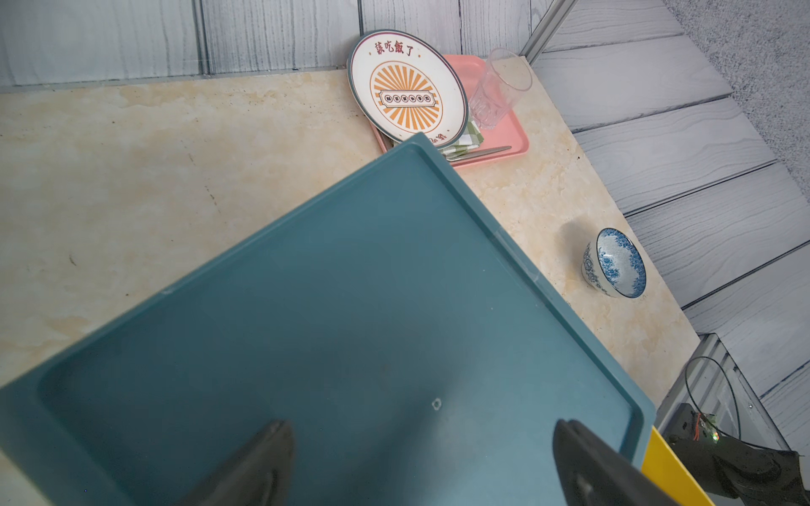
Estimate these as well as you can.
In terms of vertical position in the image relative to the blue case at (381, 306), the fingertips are further down.
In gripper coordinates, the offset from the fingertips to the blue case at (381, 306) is 1.4cm to the left, 1.9cm up and 3.9cm forward.
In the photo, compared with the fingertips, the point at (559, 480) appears lower.
